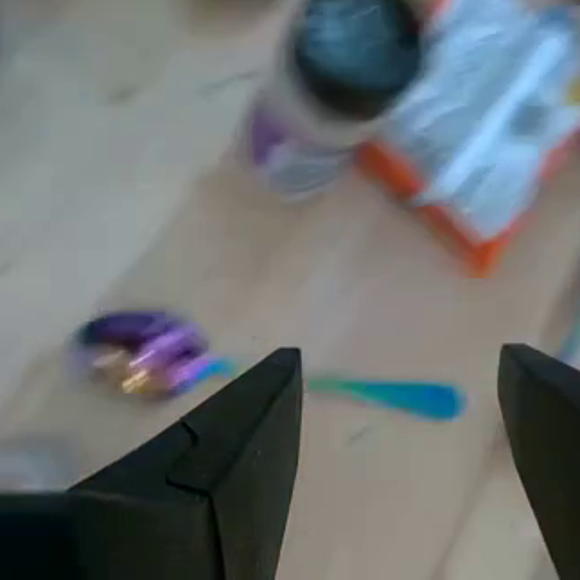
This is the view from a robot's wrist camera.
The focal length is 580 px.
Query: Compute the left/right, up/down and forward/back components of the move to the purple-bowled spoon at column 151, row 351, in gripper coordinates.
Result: Left 8.2 cm; down 5.1 cm; forward 9.8 cm
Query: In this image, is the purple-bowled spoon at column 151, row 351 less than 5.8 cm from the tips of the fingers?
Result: No
